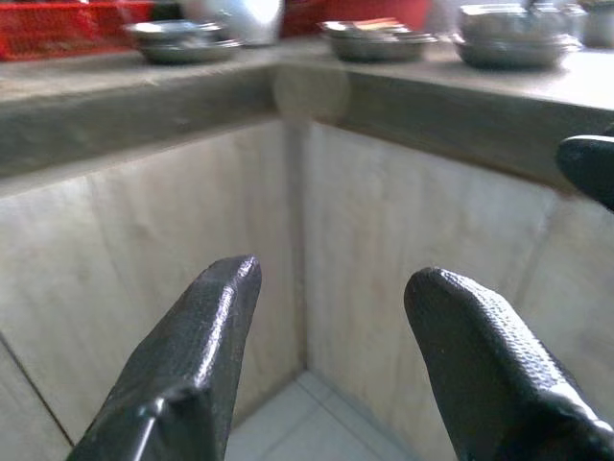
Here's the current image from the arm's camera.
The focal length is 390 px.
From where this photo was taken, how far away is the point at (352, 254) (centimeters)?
72 cm
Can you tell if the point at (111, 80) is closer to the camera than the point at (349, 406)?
yep
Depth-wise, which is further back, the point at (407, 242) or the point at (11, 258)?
the point at (407, 242)
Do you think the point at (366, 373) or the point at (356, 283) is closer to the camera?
the point at (356, 283)
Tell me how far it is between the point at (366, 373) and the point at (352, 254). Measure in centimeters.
33 cm
